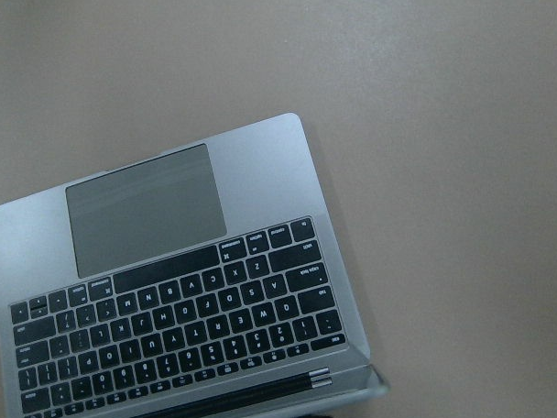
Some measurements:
true distance the surface at (276, 16) to the surface at (535, 164) (centimeters): 25.8
true distance the surface at (117, 180) to the surface at (238, 402) (centimeters): 21.4
true distance the surface at (39, 409) to the surface at (473, 402) (centimeters): 34.1
the surface at (473, 402) z distance from camera (centimeters): 30.7
foreground pick, the surface at (238, 402) vs the surface at (117, 180): surface at (238, 402)
